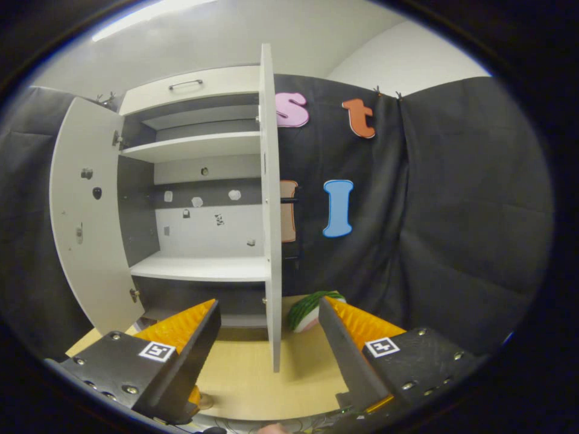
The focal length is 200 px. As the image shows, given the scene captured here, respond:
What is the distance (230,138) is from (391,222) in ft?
3.11

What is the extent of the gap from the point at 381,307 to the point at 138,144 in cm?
167.1

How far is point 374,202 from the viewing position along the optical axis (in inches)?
37.97

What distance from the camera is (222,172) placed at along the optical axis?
0.73m

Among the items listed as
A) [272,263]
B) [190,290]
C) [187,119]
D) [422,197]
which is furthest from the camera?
[422,197]

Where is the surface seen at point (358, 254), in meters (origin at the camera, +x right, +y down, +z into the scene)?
(0.383, 0.226, 1.000)

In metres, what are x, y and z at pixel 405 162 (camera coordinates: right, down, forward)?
(0.687, -0.359, 0.946)

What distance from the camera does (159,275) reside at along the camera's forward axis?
0.48 meters

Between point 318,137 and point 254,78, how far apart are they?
494mm

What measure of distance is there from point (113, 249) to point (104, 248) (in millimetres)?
44

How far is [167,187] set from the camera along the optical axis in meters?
0.68

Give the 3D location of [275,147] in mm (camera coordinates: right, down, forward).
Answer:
(-16, -106, 243)

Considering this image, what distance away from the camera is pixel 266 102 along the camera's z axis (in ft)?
0.76

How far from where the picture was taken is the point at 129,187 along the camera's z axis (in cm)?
50.8

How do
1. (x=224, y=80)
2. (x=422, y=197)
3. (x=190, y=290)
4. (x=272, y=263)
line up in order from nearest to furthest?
1. (x=272, y=263)
2. (x=224, y=80)
3. (x=190, y=290)
4. (x=422, y=197)

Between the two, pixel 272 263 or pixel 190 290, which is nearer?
pixel 272 263

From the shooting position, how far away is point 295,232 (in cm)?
92.9

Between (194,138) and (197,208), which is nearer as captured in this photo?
(194,138)

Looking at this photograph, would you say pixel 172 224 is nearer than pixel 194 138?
No

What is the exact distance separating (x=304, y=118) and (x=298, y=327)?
104.3 cm

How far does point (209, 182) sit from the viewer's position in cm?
72.7

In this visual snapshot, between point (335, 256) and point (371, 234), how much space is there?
0.786ft

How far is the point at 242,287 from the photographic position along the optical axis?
77.1 centimetres
